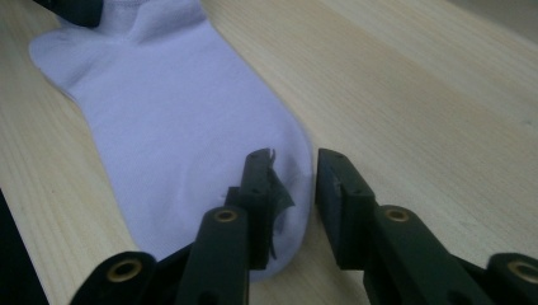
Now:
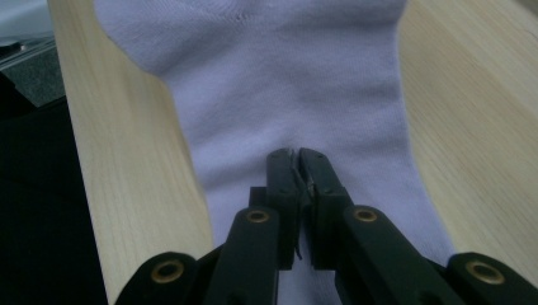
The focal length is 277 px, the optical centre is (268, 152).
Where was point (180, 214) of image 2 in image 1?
[64, 135]
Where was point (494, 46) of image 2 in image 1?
out of view
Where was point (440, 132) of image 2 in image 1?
[250, 24]
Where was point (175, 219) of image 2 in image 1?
[61, 139]
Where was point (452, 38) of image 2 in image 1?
out of view
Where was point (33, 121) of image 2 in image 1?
out of view
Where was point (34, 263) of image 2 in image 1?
out of view
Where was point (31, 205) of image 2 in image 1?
out of view
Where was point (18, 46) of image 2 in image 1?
out of view
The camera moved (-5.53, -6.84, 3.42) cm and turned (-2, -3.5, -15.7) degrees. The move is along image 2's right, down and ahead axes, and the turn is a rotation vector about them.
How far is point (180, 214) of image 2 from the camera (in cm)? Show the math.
Match in image 1: (64, 135)
Lens distortion: small
Corrected for the turn = (64, 135) rotated by (2, 3.5, 15.7) degrees = (101, 76)
Disparity in y = 76 − 214 = -138 px
Pixels from centre = 76 − 152 = -76 px
Depth = (focal length × move down − pixels from centre × move ahead) ÷ disparity = (277 × (-6.84) − (-76) × 3.42) ÷ (-138) = (-1894.68 − (-259.92)) ÷ (-138) = -1634.76 ÷ (-138) = 11.8 cm
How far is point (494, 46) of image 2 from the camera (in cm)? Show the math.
Match in image 1: out of view, so can't triangulate
Depth ≈ 13.3 cm
